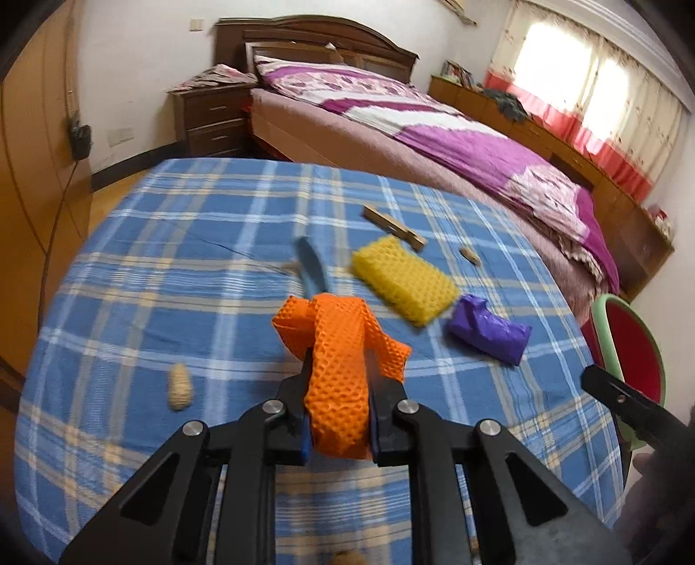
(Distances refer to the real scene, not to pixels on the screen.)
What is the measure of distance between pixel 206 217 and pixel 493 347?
11.04 inches

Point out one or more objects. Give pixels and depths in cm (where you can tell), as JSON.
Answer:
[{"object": "crumpled orange mesh wrap", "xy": [339, 361]}, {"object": "crumpled purple bag", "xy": [489, 333], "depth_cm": 17.9}]

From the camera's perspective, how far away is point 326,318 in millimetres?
110

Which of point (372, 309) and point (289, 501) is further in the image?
point (372, 309)

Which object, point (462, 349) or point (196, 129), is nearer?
point (462, 349)

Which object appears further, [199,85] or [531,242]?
[199,85]

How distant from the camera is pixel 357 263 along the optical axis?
0.699ft

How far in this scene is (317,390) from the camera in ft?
0.271

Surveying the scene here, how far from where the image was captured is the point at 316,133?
984mm

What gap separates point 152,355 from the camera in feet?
0.445

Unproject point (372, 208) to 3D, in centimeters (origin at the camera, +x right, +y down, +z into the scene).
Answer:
(2.9, -8.3, 27.3)

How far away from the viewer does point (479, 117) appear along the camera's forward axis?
2.309 meters

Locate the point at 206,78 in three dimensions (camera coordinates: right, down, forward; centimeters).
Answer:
(-79.2, -120.1, 102.0)

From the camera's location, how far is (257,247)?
21.6cm

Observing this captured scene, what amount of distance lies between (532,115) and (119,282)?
3671 mm

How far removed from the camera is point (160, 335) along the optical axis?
0.146 metres

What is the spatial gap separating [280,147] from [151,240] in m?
1.221

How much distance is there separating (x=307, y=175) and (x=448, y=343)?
257 mm
